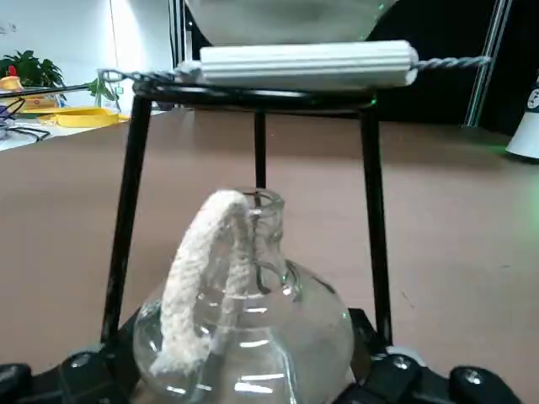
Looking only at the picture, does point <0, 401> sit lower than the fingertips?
Yep.
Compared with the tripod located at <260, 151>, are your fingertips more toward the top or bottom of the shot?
The fingertips are closer to the bottom edge than the tripod located at <260, 151>.
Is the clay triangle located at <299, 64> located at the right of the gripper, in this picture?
yep
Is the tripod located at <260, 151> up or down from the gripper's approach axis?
Go up.
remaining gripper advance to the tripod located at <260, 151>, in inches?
Still 2.2 inches.
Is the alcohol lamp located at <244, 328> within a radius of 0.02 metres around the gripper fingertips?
nope
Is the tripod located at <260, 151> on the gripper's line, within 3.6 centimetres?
nope
